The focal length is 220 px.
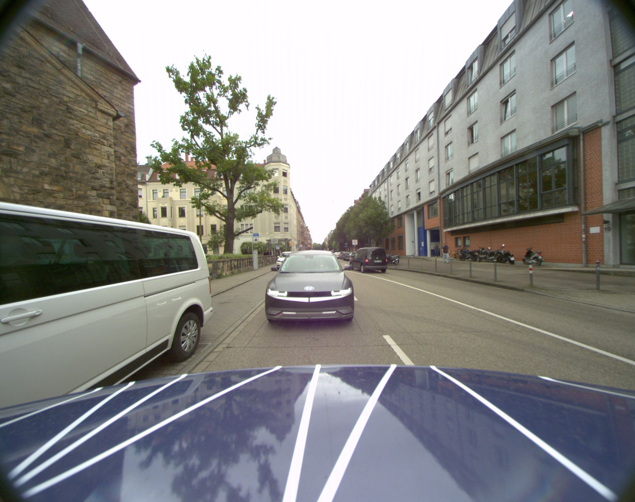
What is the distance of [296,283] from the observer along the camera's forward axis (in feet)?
15.7

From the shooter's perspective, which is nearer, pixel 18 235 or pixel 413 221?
pixel 18 235

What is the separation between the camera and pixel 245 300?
7.87 metres

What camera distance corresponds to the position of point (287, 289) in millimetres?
4627

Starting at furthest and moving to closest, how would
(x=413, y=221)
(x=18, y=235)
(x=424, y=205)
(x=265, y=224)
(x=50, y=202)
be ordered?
(x=265, y=224) > (x=413, y=221) > (x=424, y=205) > (x=50, y=202) > (x=18, y=235)

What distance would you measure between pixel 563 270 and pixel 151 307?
1703 cm

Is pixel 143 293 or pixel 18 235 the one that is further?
pixel 143 293

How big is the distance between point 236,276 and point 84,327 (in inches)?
551

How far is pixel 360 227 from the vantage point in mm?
44178

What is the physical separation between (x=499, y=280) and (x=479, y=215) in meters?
9.59

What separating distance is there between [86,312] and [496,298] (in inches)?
393

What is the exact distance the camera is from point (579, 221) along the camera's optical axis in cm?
1205

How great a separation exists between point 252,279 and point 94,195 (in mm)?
7680

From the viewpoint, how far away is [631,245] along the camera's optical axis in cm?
1083

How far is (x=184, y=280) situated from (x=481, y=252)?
21.5 m

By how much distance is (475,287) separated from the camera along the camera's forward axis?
387 inches

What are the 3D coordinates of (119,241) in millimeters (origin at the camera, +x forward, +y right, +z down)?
(2396, -2139, -132)

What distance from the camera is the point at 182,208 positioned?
4626cm

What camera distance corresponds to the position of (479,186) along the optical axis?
19.6 meters

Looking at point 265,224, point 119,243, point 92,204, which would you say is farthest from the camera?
point 265,224

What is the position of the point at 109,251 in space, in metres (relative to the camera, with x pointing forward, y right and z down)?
(2.17, -2.04, -0.02)

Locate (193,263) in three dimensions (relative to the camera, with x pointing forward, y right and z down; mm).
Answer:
(3720, -2083, 170)
